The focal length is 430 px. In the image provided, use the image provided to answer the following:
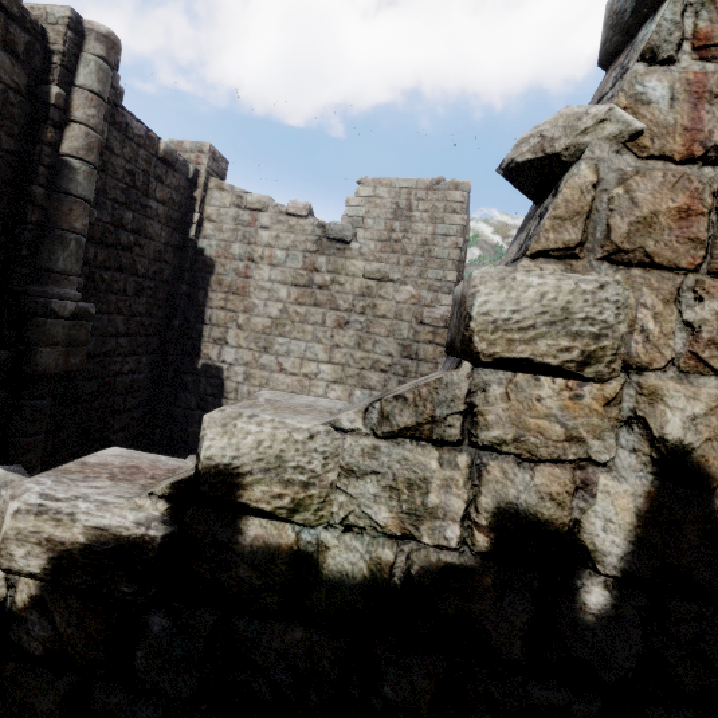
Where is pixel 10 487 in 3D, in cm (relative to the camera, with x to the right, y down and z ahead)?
(-181, 66, 221)

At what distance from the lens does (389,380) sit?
37.0 feet

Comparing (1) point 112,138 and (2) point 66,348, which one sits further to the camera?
(1) point 112,138

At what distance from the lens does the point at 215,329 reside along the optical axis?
11.7 m

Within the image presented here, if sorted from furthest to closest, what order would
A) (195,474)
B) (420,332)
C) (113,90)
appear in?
1. (420,332)
2. (113,90)
3. (195,474)

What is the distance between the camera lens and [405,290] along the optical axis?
36.8ft

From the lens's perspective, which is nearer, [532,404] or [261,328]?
[532,404]

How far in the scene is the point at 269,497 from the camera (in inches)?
81.4

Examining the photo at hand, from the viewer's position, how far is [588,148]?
1974 mm

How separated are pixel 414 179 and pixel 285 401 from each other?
1524 cm

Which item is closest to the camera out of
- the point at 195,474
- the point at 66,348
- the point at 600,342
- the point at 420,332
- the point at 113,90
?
the point at 600,342

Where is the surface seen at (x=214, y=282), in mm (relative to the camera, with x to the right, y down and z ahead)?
(-4043, -2143, 11696)

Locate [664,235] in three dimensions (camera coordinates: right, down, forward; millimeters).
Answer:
(1377, -561, 1960)

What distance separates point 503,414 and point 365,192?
1575 cm

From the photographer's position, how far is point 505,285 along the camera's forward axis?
1982 mm

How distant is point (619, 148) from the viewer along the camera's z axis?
196 centimetres

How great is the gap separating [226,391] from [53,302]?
546 cm

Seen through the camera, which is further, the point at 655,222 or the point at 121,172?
the point at 121,172

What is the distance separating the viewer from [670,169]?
6.40ft

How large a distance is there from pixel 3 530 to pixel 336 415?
1798 mm

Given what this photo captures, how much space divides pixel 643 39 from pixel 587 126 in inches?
22.4

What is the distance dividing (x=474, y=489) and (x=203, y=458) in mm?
1301

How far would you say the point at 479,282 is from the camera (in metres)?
2.01
